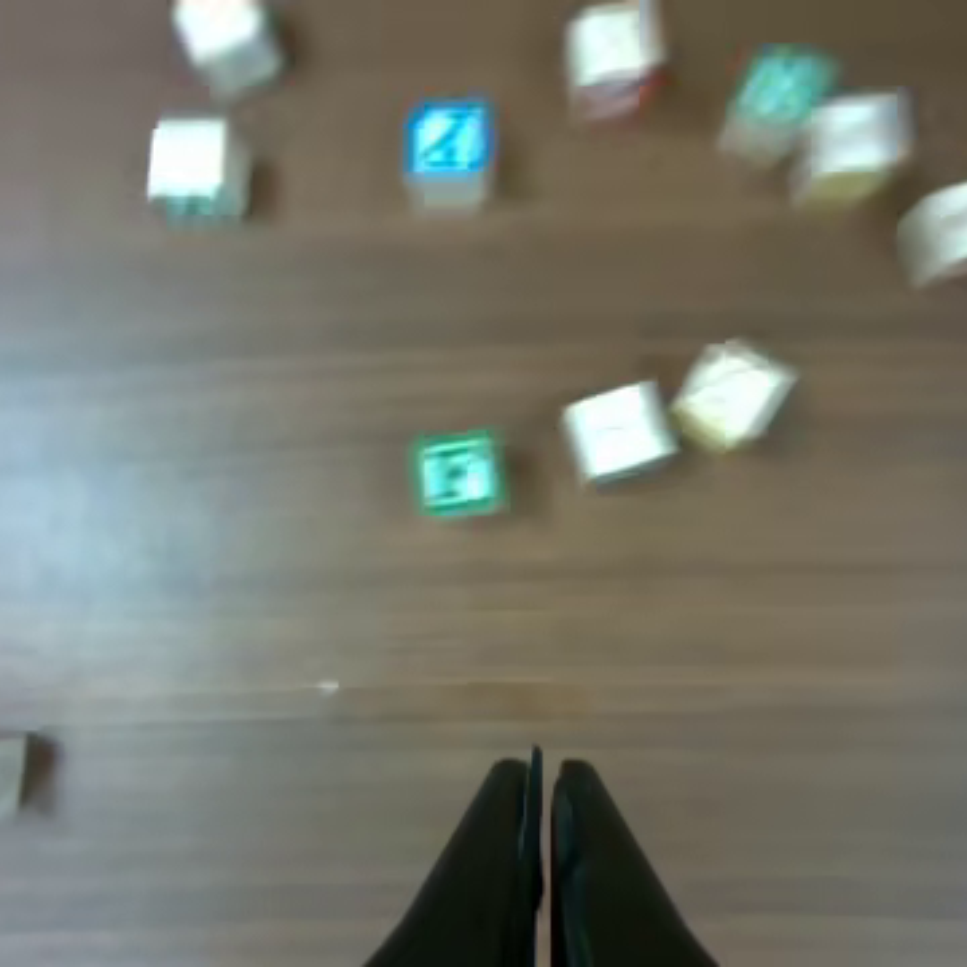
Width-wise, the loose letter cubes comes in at 3.8 cm.
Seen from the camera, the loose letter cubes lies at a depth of 33.6 cm.
